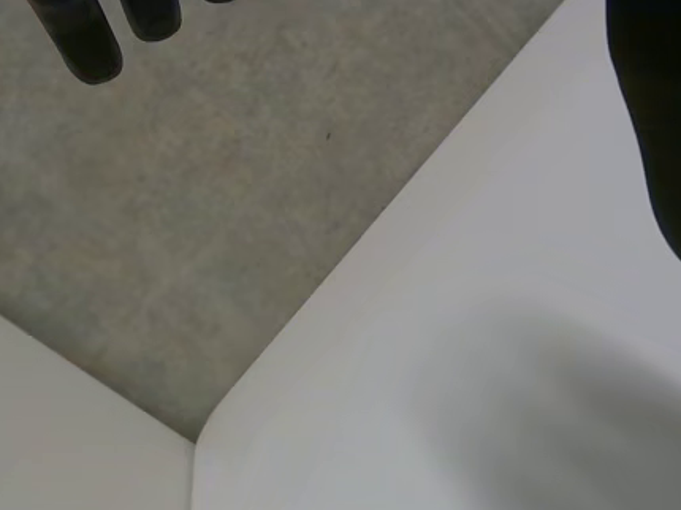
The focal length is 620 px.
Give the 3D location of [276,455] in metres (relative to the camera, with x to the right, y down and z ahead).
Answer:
(-0.050, 0.157, 0.498)

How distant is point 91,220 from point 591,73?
49.1cm

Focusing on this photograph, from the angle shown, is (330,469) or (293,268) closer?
(330,469)

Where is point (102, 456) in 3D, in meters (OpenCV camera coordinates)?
(-0.212, 0.179, 0.561)

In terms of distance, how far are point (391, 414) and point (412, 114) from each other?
14.53 inches

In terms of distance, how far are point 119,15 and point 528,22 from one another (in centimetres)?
42.8

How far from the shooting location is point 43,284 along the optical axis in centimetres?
64.1

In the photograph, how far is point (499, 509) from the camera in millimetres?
282

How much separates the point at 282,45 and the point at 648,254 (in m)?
0.435

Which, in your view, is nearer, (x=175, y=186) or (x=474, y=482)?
(x=474, y=482)

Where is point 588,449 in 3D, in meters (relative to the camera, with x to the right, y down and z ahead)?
(0.103, 0.081, 0.264)

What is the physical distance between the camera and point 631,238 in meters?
0.327

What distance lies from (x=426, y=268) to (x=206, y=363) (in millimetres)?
311

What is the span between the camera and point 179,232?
0.653 metres

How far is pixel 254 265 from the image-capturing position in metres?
0.677

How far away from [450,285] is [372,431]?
0.116 meters

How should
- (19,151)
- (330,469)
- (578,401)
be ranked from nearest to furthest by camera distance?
(578,401), (330,469), (19,151)

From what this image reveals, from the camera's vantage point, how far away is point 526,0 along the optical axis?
25.91 inches

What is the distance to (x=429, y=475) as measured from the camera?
1.097ft

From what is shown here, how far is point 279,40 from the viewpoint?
0.622m

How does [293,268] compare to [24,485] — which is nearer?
[24,485]

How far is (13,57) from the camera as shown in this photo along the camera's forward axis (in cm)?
58.0

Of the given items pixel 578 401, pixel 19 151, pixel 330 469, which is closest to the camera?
pixel 578 401
